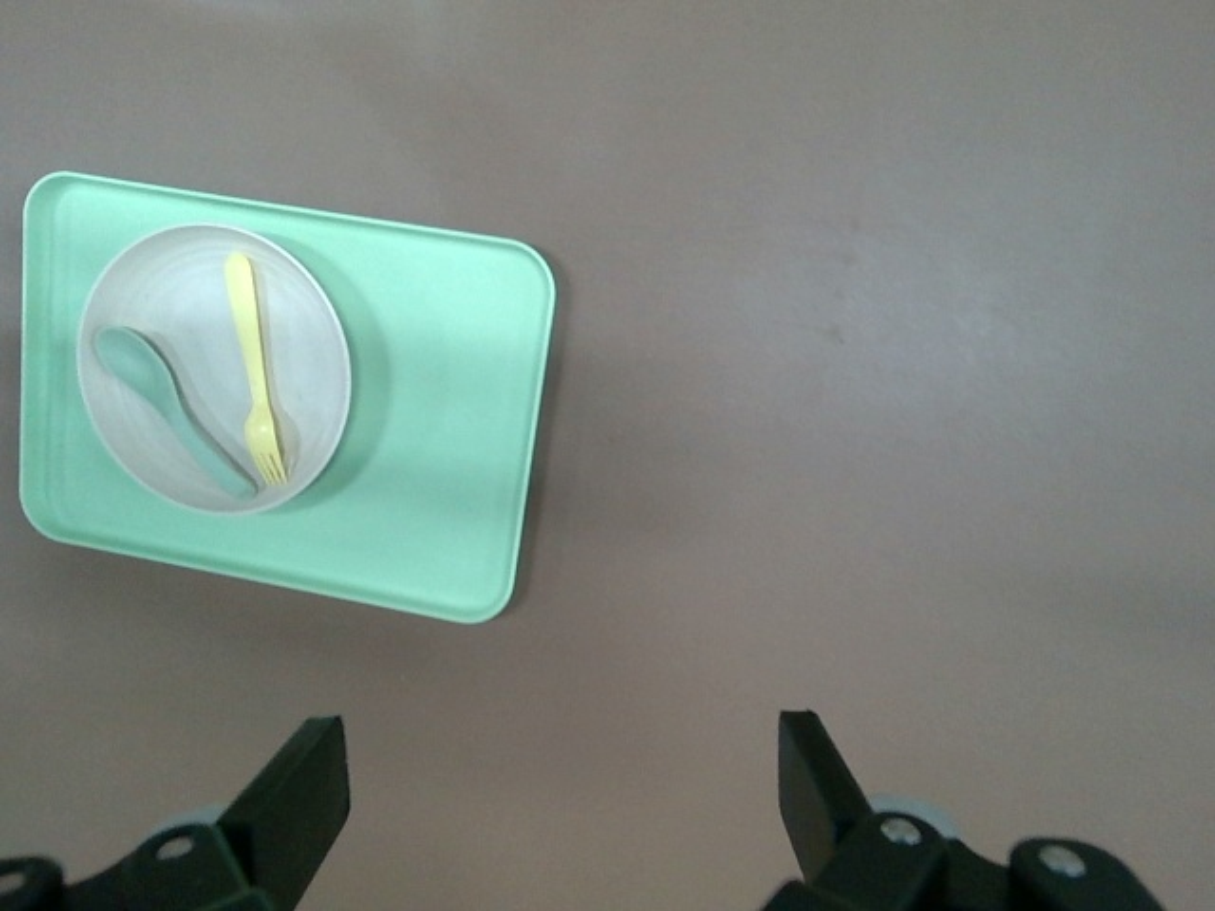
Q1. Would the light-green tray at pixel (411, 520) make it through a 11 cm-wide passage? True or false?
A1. false

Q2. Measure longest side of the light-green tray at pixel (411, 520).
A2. Somewhere around 37.5 cm.

